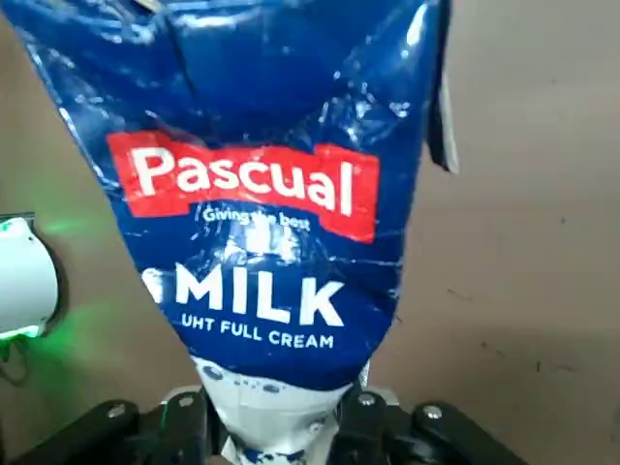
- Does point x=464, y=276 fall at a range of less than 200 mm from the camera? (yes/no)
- no
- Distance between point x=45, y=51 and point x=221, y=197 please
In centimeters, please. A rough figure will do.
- approx 4 cm
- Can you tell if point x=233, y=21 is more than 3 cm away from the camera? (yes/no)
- yes
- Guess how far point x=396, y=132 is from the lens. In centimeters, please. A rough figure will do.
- Close to 7 cm.
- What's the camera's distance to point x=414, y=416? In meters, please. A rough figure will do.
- It's 0.10 m away.
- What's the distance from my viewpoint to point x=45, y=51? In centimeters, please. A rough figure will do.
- I'd estimate 7 cm.
